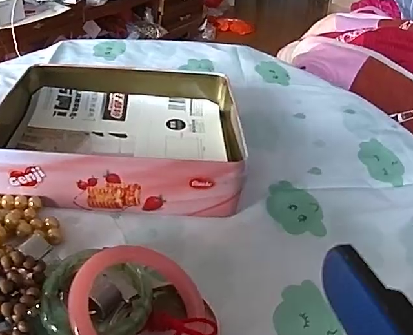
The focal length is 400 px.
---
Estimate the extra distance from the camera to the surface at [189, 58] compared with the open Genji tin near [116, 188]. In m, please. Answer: Roughly 0.223 metres.
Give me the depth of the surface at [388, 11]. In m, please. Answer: About 1.202 metres from the camera.
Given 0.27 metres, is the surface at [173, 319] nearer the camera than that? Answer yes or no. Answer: yes
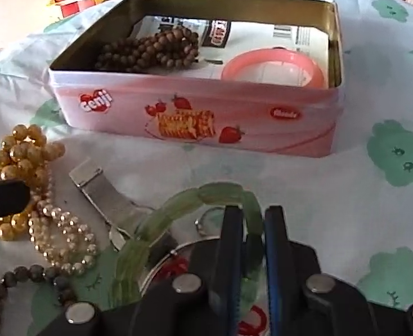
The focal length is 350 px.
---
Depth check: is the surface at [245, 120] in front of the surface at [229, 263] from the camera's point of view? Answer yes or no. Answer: no
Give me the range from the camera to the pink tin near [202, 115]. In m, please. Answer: I'd estimate 0.200 metres.
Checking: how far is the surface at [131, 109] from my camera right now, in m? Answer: 0.211 metres.
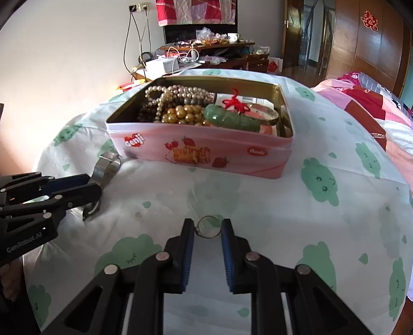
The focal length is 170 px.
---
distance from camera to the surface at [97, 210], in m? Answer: Close to 0.138 metres.
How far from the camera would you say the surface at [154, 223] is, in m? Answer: Depth: 0.130 metres.
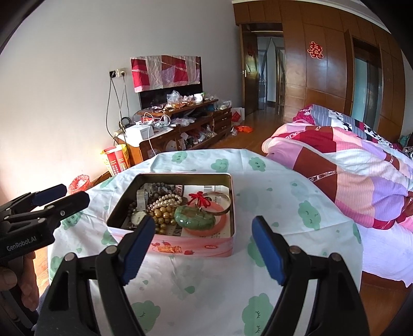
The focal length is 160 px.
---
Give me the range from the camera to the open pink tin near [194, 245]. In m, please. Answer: Somewhere near 0.192 metres.
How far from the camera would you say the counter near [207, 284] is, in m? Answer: Roughly 0.171 metres from the viewpoint.
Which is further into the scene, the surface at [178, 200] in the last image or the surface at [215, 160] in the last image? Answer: That's the surface at [215, 160] in the last image.
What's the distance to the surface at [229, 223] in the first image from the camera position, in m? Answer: 0.282 metres from the camera.
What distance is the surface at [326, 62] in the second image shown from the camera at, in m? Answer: I'd estimate 0.261 metres.
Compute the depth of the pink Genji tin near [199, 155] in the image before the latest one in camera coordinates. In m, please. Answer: Close to 0.159 metres.
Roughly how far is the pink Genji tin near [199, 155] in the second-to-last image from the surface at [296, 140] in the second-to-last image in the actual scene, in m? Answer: About 0.128 metres, straight-line.
